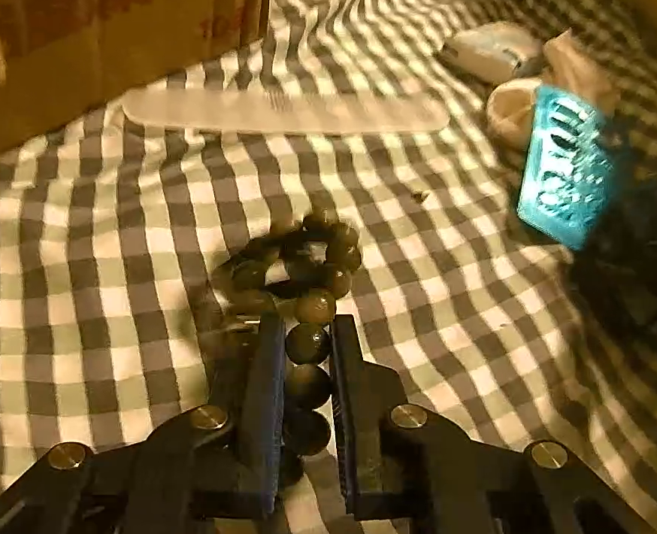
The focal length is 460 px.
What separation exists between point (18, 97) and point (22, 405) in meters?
0.112

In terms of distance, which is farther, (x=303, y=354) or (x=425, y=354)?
(x=425, y=354)

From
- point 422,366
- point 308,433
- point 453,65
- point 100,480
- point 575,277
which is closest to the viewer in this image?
point 100,480

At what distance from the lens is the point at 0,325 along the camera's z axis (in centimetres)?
11.9

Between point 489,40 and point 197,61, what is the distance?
183 mm

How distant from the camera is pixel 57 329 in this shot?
125mm

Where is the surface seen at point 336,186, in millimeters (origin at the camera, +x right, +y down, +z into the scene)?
(3, -33, 188)

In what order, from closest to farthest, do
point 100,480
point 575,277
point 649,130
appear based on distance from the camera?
point 100,480
point 575,277
point 649,130

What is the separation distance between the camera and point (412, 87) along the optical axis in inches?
9.43

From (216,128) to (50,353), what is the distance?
114 mm

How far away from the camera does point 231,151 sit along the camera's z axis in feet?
0.596

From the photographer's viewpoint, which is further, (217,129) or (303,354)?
(217,129)

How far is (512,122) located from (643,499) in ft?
0.649

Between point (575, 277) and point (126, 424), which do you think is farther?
point (575, 277)

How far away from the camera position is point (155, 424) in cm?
11.9

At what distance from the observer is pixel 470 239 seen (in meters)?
0.187

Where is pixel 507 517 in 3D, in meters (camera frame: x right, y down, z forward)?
(0.032, 0.045, 0.069)

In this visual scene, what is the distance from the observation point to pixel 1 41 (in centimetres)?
11.3

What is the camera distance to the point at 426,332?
159 millimetres

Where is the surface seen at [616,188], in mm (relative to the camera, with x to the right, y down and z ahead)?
(145, -35, 197)

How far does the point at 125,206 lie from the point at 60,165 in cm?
3.7

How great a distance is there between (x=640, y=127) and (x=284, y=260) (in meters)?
0.236

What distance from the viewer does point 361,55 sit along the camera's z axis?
0.247 metres
